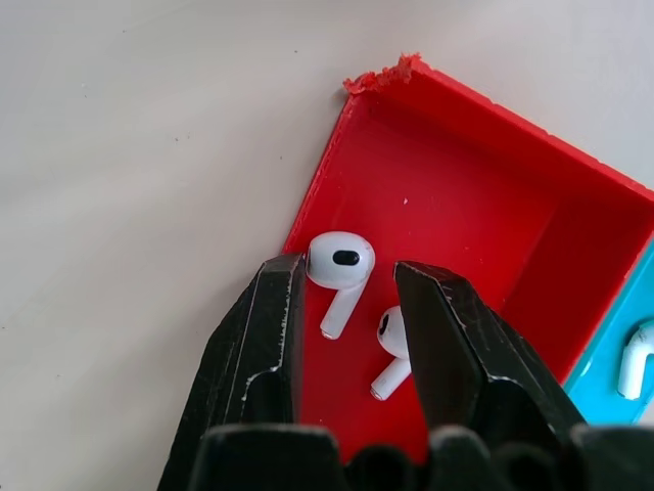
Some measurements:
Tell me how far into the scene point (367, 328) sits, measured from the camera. 118 mm
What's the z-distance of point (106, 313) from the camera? 106 mm
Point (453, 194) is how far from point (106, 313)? 98 mm
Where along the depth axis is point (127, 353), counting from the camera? 109 mm
